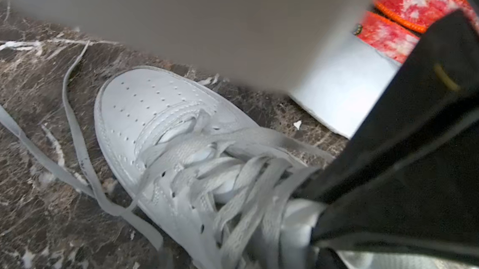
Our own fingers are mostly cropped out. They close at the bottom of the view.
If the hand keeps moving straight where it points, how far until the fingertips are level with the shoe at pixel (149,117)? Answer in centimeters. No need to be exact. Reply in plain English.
In the gripper's forward direction, the gap from the tips to the shoe at pixel (149,117) measures 10 centimeters.
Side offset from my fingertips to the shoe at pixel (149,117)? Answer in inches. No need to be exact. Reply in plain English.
For the fingers to line up with the shoe at pixel (149,117), the hand should shift 2 inches left.
